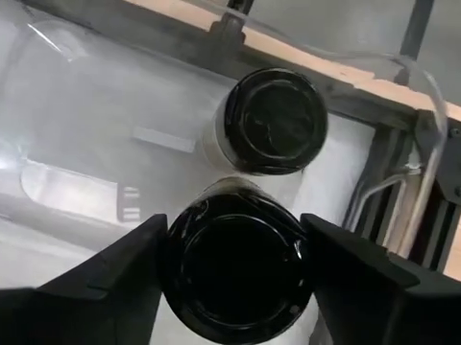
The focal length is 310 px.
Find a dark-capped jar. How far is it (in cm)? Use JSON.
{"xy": [240, 264], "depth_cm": 8.7}
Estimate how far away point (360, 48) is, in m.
0.246
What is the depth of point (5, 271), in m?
0.221
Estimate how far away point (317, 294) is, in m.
0.091
